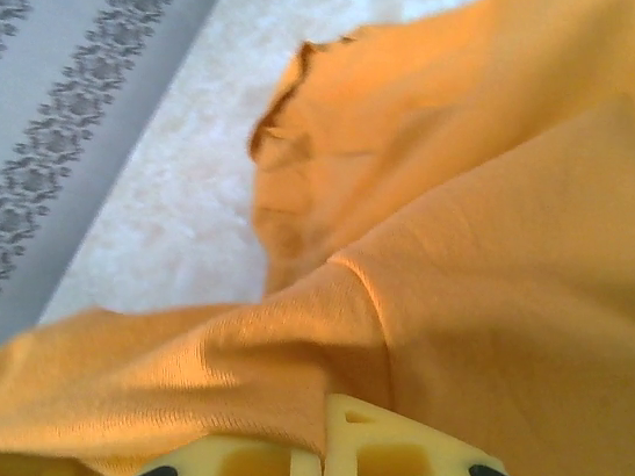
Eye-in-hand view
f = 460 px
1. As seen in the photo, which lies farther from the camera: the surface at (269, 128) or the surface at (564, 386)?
The surface at (269, 128) is the more distant one.
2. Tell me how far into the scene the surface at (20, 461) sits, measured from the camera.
I'd say 10cm.
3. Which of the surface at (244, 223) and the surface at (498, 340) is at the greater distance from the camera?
Farther: the surface at (244, 223)
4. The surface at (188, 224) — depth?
Approximately 44cm.
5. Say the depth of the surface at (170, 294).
41cm from the camera.
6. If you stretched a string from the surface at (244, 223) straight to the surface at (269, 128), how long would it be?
I'd say 9cm.
